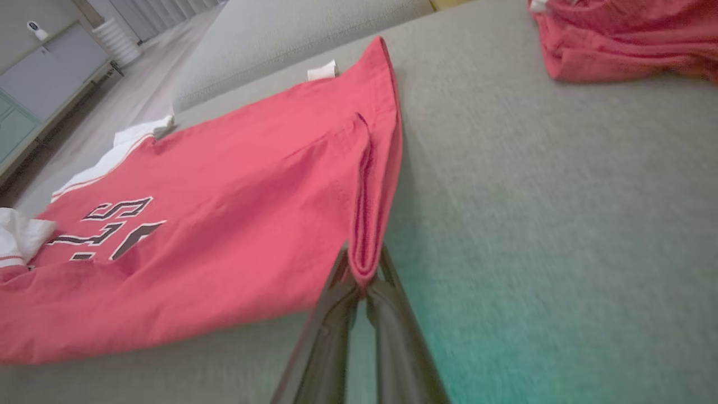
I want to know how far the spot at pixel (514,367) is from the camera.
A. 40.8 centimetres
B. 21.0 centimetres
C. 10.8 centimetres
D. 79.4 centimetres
C.
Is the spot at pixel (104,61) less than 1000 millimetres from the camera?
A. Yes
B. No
B.
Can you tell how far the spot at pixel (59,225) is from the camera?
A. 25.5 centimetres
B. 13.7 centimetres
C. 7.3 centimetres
A.
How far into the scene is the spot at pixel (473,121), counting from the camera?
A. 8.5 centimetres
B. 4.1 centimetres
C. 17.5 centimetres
C.
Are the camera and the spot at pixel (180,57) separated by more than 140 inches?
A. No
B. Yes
A.
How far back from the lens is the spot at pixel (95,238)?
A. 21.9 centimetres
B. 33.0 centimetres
A.
